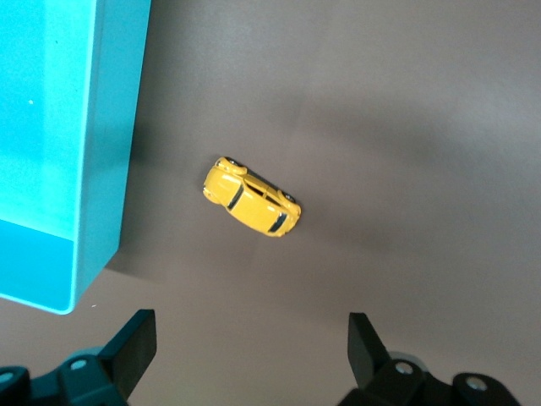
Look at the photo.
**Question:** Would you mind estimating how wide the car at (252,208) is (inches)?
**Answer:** About 1.9 inches.

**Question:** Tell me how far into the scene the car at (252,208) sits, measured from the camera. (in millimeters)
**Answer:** I'd estimate 327 millimeters.

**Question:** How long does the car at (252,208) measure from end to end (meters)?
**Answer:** 0.104 meters.

